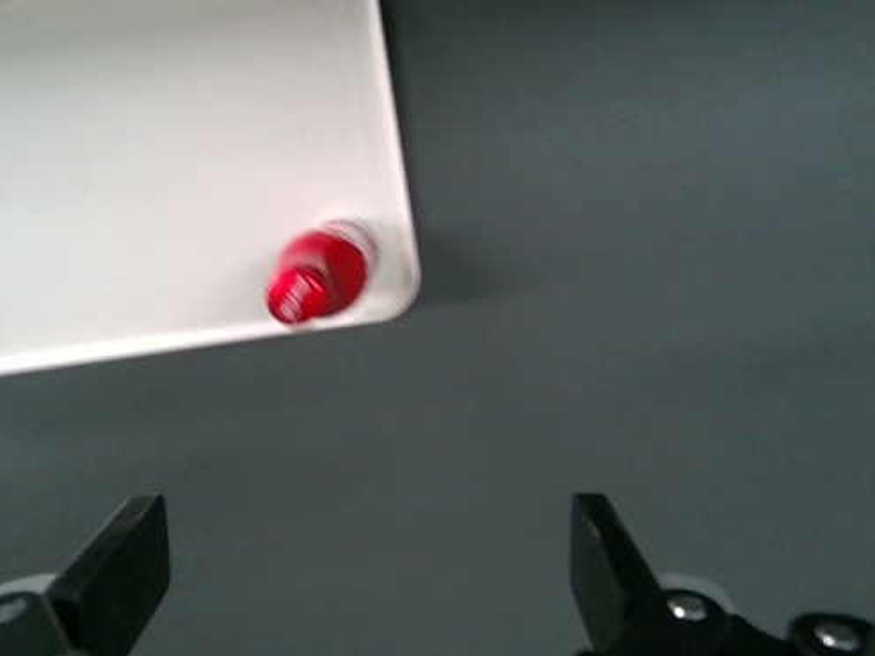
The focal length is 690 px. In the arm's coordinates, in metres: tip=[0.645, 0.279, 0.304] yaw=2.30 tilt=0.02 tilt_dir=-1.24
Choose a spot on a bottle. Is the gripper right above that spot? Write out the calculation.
Bottle: at (322, 269)
Where the gripper would land: (402, 293)
Error right in the image: about -0.039 m
Error up in the image: about 0.030 m
Image right, in the arm's axes = (cos(yaw), sin(yaw)) = (cos(2.30), sin(2.30)) = (-0.666, 0.746)
Image up, in the arm's axes = (-sin(yaw), cos(yaw)) = (-0.746, -0.666)
Move = error right * image right + error up * image up = -0.039 * (-0.666, 0.746) + 0.030 * (-0.746, -0.666) = (0.004, -0.049) m
Target = tip + move = (0.645, 0.279) + (0.004, -0.049) = (0.649, 0.230) m
Distance to move = sqrt(0.004^2 + (-0.049)^2) = 0.049 m
Lined up (within 0.02 m)? 0.049 >= 0.02, so no
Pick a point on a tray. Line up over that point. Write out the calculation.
Tray: at (98, 150)
Where the gripper would land: (402, 293)
Error right in the image: about -0.208 m
Error up in the image: about 0.102 m
Image right, in the arm's axes = (cos(yaw), sin(yaw)) = (cos(2.30), sin(2.30)) = (-0.666, 0.746)
Image up, in the arm's axes = (-sin(yaw), cos(yaw)) = (-0.746, -0.666)
Move = error right * image right + error up * image up = -0.208 * (-0.666, 0.746) + 0.102 * (-0.746, -0.666) = (0.062, -0.223) m
Target = tip + move = (0.645, 0.279) + (0.062, -0.223) = (0.707, 0.056) m
Distance to move = sqrt(0.062^2 + (-0.223)^2) = 0.231 m
Already lined up (within 0.02 m)? 0.231 >= 0.02, so no
